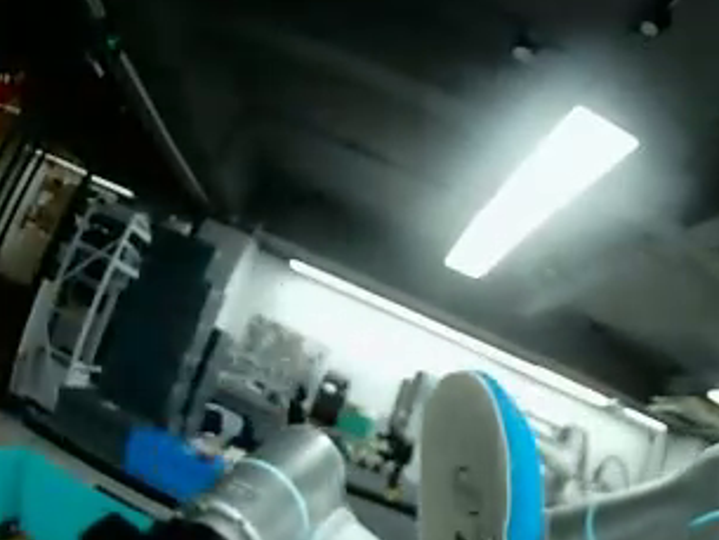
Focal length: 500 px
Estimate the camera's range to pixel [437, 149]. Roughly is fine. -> About 3.1 m
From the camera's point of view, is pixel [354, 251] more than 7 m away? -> No
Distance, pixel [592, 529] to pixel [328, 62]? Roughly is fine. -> About 2.9 m
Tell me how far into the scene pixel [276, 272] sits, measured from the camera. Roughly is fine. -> About 4.9 m
